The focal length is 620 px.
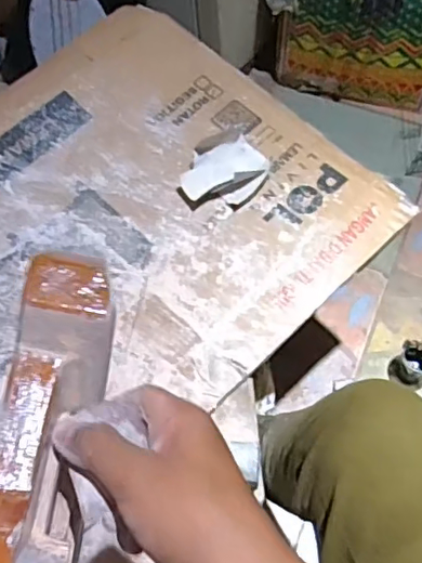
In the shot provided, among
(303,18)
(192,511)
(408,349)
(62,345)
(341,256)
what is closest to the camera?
(192,511)

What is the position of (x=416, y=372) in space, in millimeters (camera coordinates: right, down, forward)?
(362, 162, 1081)

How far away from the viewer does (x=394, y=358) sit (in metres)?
1.126

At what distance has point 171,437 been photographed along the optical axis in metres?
0.294

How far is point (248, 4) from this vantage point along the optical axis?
128.8 cm

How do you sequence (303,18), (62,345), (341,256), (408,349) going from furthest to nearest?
(303,18)
(408,349)
(341,256)
(62,345)

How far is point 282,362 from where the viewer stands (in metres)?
1.131

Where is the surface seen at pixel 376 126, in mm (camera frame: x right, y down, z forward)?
(369, -345, 1406)

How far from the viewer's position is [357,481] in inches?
16.51

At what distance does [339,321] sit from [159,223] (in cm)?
52.3

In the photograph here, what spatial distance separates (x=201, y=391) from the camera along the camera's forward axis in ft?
2.215

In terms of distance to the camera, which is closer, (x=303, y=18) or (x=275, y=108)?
(x=275, y=108)

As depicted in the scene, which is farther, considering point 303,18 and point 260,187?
point 303,18

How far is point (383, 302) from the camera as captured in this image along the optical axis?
1.187 meters

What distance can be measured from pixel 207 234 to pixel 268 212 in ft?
0.266

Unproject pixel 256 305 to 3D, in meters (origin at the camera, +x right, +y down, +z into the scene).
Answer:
(0.054, 0.029, 0.717)

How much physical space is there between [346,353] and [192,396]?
54.3cm

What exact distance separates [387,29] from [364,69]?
105mm

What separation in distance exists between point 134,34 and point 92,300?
706mm

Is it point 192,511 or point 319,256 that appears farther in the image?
point 319,256

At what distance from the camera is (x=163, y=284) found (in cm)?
73.8

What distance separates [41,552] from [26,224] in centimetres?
55.0

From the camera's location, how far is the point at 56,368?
12.00 inches
